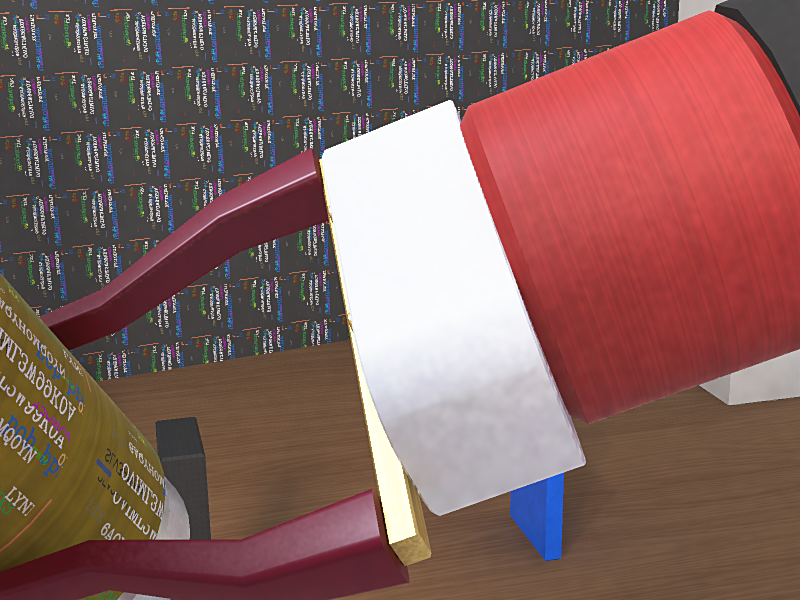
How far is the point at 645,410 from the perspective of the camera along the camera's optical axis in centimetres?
307.8

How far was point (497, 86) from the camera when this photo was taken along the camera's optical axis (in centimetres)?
370.1

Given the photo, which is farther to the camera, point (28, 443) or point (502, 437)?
point (28, 443)

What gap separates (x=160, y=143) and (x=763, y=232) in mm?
3183

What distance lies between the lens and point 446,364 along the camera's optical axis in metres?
0.20

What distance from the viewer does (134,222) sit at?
10.764ft

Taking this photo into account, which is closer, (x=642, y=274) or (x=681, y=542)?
(x=642, y=274)

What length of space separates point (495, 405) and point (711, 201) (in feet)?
0.17

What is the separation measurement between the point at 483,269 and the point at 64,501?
0.337 feet

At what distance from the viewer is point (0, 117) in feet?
9.99

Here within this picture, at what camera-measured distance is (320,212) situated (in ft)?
0.92

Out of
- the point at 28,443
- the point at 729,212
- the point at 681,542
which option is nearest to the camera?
the point at 729,212

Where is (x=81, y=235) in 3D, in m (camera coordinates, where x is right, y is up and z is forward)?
(-0.924, 0.187, 3.223)

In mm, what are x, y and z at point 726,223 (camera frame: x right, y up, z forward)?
(58, 14, 198)

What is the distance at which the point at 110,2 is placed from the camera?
3.10m

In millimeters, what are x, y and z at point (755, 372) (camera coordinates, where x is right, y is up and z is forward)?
(989, -202, 3090)

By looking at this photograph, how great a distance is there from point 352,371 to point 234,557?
320.8cm

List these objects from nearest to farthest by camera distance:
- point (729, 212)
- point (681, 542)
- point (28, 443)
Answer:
point (729, 212) < point (28, 443) < point (681, 542)

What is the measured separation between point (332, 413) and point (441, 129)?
287.6cm

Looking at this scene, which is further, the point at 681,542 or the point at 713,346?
the point at 681,542

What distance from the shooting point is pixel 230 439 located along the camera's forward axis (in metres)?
2.92

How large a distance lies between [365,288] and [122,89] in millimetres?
3115

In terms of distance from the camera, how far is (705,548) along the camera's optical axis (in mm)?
2347
